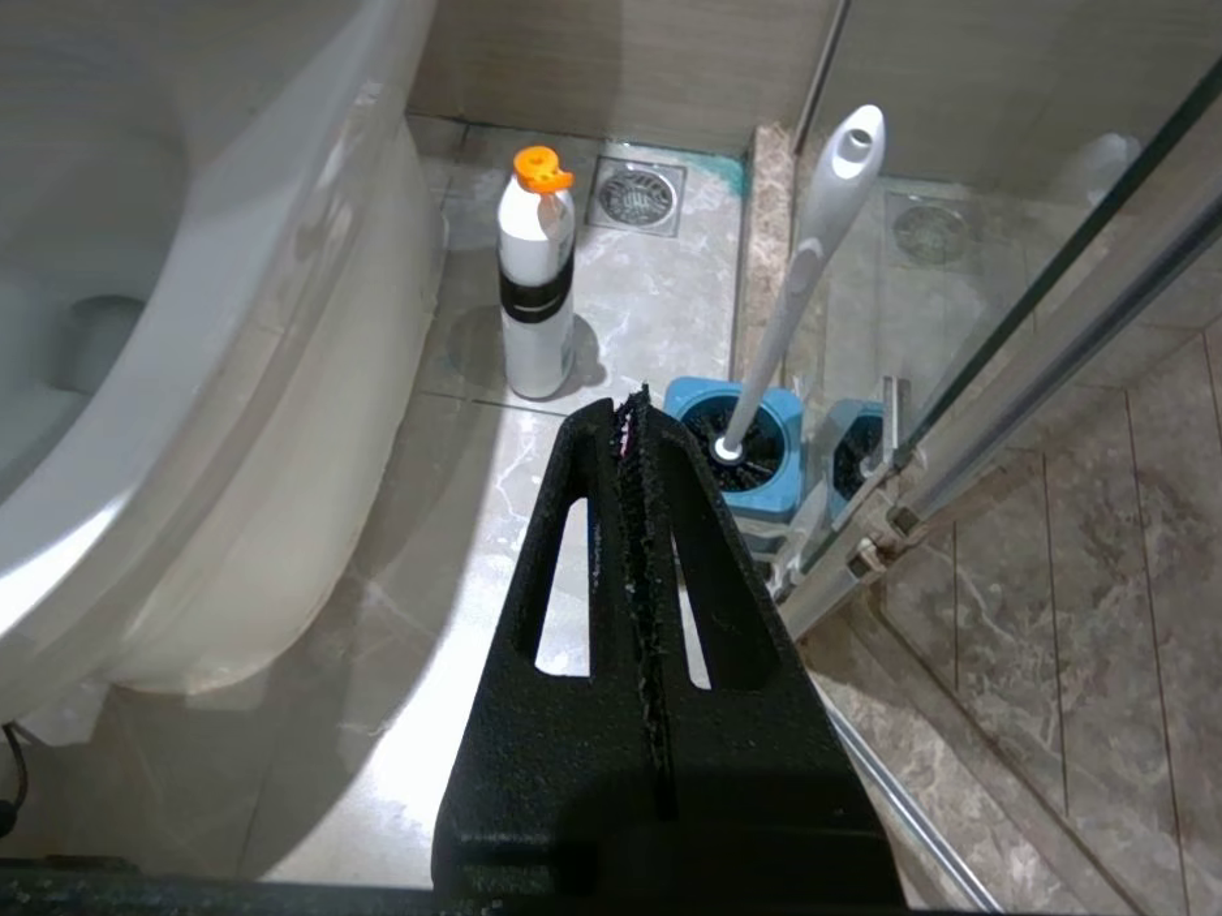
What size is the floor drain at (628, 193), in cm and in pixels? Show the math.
Real span: about 9.3 cm
Opposite edges: (594, 188), (679, 202)
Span in the image = sqrt((679 - 594)^2 + (202 - 188)^2) = 86 px
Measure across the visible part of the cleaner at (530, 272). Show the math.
Real span: about 5.7 cm
Opposite edges: (499, 272), (572, 272)
Span in the image = 572 - 499 = 73 px
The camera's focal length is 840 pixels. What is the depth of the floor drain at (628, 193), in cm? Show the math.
Distance from the camera = focal length * real span / span in the image = 840 * 9.3 / 86 = 90.8 cm
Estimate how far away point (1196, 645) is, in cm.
67.4
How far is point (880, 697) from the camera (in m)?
0.63
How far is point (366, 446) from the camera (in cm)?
72.2
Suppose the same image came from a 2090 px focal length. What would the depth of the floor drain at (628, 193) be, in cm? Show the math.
Distance from the camera = focal length * real span / span in the image = 2090 * 9.3 / 86 = 226.0 cm
